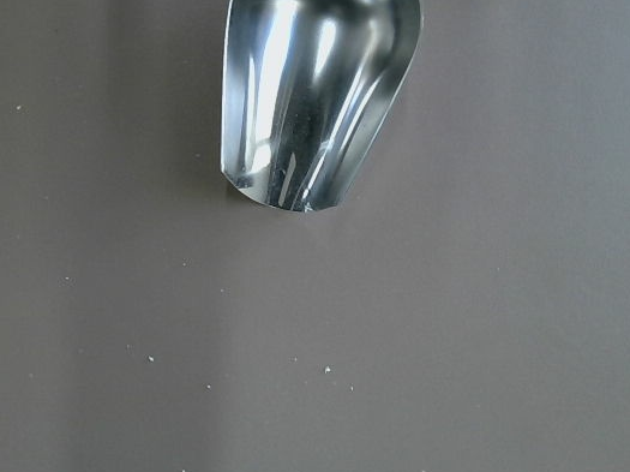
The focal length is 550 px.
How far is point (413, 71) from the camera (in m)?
0.316
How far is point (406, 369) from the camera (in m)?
0.319
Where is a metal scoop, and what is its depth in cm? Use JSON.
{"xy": [317, 77], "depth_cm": 29.3}
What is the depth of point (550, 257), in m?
0.315
